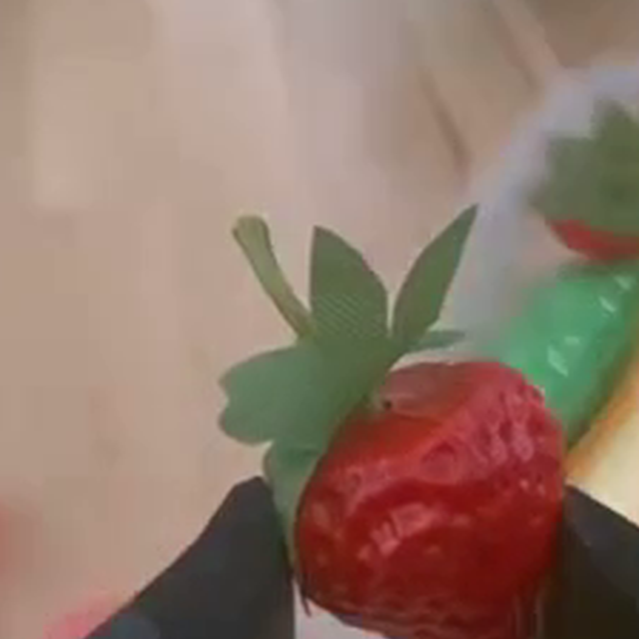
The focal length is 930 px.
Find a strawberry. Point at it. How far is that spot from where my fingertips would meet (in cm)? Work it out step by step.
Where the fingertips would meet: pixel (403, 552), depth ≈ 10.9 cm
Strawberry: pixel (415, 455), depth ≈ 9.0 cm
Forward = object depth - fingertip depth = 9.0 - 10.9 = -1.9 cm
Right of the fingertips ≈ -0.1 cm
Down from the fingertips ≈ -1.3 cm
Distance = √(forward² + right² + down²) = √((-1.9)² + (-0.1)² + (-1.3)²) = 2.3 cm
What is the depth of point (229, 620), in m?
0.07
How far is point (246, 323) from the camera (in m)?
0.28
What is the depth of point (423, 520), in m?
0.09
